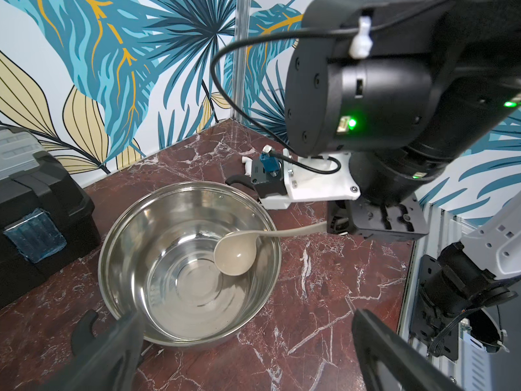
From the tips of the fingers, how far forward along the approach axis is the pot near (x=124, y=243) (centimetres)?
21cm
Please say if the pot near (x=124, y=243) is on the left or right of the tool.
left
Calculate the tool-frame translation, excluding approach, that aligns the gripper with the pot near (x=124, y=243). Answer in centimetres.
19cm to the left; 13cm down
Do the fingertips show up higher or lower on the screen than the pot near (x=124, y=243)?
lower
